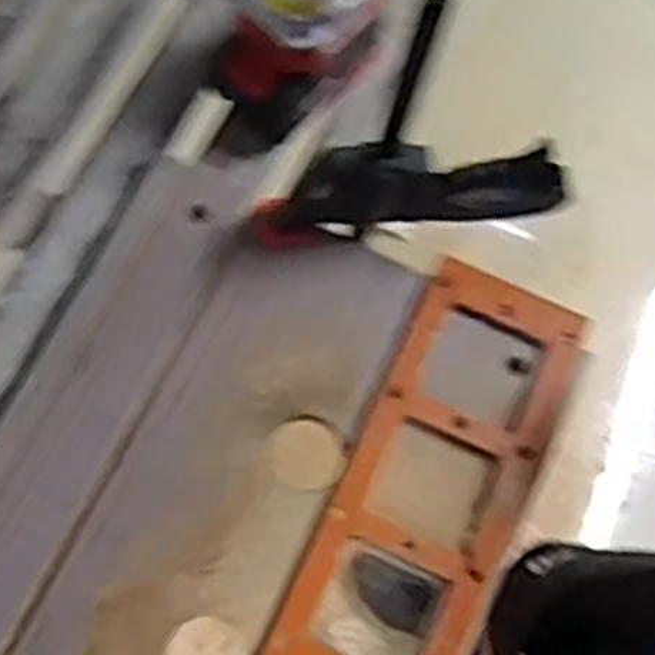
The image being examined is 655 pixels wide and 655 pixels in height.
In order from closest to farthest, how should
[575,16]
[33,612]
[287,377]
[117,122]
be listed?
[33,612]
[287,377]
[117,122]
[575,16]

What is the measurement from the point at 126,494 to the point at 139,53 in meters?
0.324

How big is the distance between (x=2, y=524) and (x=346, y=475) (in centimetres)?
21.8

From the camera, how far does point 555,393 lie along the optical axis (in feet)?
2.225

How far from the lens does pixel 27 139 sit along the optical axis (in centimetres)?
71.7

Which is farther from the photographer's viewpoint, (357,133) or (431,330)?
(357,133)

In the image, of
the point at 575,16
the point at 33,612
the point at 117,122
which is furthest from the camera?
the point at 575,16

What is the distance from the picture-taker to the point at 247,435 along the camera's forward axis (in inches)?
25.27

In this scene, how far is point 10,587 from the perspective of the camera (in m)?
0.608

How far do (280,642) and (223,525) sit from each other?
0.262 ft

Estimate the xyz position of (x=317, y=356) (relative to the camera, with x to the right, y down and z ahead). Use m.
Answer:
(-0.007, 0.019, 0.674)

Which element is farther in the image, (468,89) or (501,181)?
(468,89)

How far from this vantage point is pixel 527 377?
0.678 m

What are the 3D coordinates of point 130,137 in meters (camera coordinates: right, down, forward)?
(-0.142, -0.137, 0.724)

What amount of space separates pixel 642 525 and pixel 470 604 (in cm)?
100.0

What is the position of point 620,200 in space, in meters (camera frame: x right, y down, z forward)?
(0.525, -0.228, 1.851)

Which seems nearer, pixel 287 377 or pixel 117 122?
pixel 287 377

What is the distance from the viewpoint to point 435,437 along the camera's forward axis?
65.5 cm

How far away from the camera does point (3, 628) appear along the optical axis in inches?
23.63

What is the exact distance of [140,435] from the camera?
63.3cm

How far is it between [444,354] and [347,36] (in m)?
0.219

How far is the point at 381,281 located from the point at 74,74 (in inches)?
10.85

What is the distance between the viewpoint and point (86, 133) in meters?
0.723
